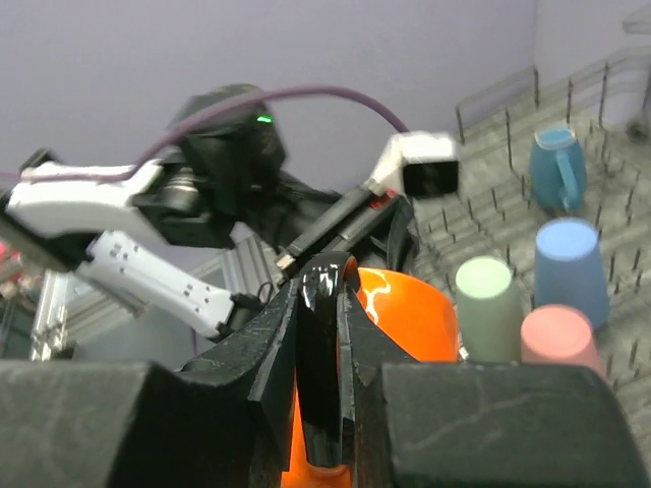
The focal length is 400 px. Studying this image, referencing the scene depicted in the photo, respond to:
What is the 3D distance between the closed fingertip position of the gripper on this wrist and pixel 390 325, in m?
0.06

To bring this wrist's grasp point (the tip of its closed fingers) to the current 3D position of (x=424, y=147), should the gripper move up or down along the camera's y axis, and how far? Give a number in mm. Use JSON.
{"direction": "up", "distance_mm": 86}

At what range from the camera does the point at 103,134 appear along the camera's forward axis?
2.147 ft

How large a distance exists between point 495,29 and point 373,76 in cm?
26.9

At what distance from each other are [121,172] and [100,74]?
0.34 meters

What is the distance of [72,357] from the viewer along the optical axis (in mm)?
866

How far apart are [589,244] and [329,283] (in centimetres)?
40.1

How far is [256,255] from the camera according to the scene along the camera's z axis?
2.816 ft

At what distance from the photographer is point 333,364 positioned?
12.1 centimetres

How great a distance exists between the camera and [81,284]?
1.03 meters

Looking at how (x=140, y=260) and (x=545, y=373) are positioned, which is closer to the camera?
(x=545, y=373)

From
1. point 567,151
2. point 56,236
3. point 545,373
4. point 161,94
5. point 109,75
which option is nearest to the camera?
point 545,373

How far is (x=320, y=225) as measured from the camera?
256 mm

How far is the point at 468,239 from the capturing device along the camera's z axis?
0.69 m

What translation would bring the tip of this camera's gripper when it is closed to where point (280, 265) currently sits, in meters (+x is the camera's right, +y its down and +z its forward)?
(-0.026, -0.004, 0.090)

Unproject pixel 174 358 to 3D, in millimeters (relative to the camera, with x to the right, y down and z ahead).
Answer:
(-303, 223, 759)

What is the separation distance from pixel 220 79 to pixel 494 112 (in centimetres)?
58.7

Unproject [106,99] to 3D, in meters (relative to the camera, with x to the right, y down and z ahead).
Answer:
(-0.358, -0.225, 0.624)

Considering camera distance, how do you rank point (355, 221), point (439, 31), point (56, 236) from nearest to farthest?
point (355, 221) < point (56, 236) < point (439, 31)

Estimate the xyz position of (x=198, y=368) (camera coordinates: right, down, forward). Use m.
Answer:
(-0.024, 0.023, 0.071)

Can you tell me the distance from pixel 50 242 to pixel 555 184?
671 millimetres

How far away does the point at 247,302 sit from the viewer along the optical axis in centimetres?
59.9

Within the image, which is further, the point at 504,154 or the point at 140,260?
the point at 504,154

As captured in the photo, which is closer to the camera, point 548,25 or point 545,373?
point 545,373

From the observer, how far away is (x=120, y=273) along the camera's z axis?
1.653 ft

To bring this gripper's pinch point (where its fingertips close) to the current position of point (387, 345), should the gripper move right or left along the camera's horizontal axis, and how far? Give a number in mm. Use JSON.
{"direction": "right", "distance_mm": 17}

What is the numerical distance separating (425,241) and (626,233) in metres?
0.30
